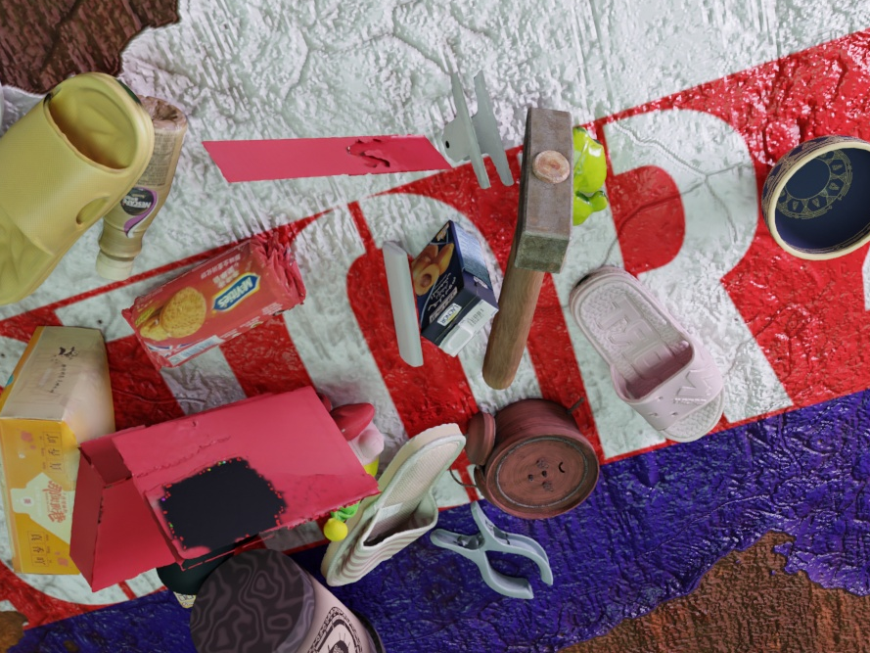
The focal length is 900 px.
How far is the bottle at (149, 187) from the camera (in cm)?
77.7
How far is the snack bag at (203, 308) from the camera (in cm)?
83.2
